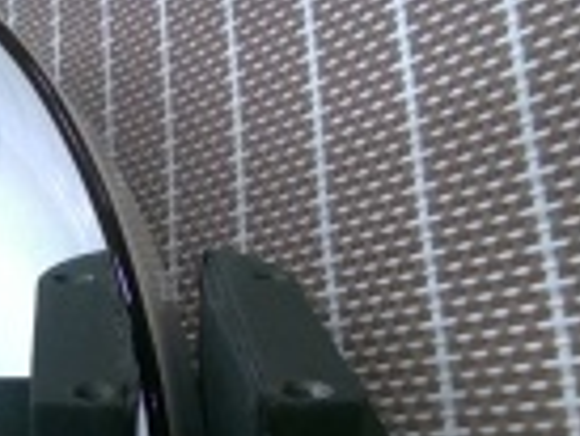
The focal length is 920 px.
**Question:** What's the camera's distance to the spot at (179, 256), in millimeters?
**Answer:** Around 129 millimeters.

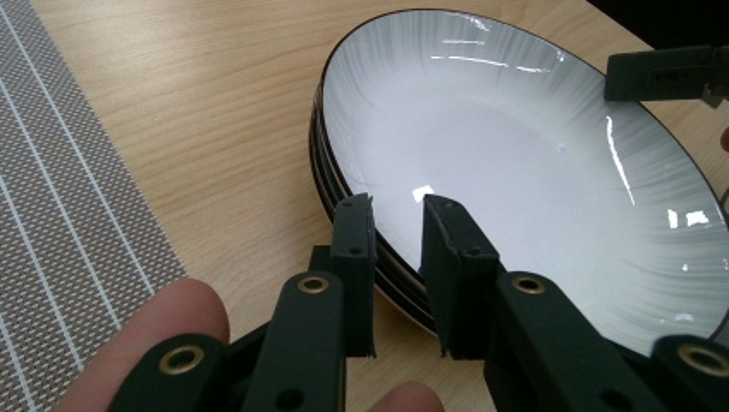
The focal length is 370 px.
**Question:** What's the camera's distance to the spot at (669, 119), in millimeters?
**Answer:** Around 303 millimeters.

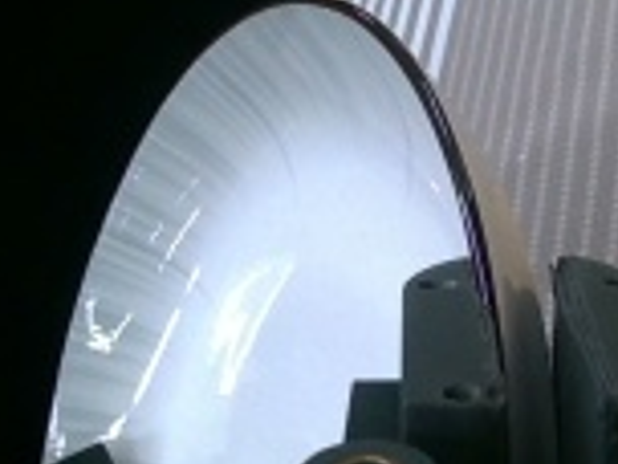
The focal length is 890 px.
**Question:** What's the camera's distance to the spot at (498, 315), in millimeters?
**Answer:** Around 88 millimeters.

